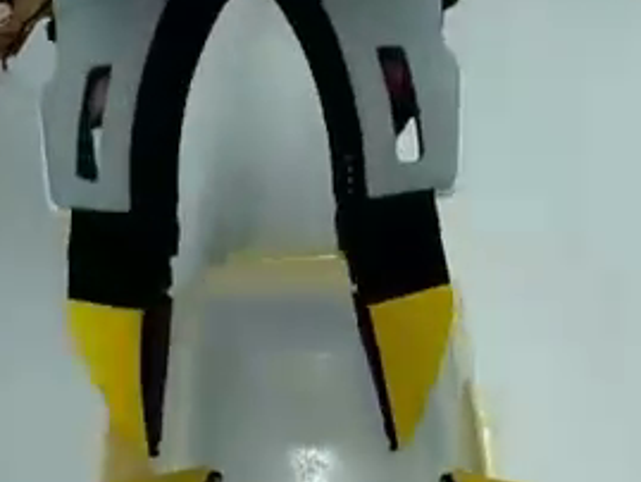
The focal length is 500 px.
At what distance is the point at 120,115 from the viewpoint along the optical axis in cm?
10.6

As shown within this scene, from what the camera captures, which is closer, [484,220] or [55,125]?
[55,125]

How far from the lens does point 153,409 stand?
0.126 m

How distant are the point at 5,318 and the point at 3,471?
93mm

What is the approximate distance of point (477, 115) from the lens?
345mm

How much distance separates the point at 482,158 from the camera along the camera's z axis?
1.045 feet

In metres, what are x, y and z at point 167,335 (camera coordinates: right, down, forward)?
(-0.042, 0.026, 0.132)

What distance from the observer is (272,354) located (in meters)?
0.240

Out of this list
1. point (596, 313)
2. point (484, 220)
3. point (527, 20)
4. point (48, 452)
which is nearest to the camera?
point (48, 452)

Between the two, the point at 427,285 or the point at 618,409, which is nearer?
the point at 427,285

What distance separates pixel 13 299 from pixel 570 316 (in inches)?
12.63

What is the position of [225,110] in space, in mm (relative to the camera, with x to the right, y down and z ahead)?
(-70, -95, 354)

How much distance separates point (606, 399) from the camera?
21.7cm

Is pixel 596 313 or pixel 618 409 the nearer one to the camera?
pixel 618 409

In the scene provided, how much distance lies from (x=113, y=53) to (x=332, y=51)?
51mm

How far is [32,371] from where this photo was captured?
0.772ft

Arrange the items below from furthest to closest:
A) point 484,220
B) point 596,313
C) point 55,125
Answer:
point 484,220 → point 596,313 → point 55,125

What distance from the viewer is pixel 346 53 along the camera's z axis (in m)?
0.106

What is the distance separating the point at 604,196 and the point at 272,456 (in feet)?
0.850

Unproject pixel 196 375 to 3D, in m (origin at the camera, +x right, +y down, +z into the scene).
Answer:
(-0.060, 0.066, 0.235)

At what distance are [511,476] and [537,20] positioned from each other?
0.428 metres

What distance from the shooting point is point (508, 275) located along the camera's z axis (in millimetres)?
264

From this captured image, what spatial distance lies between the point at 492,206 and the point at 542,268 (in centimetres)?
5.1
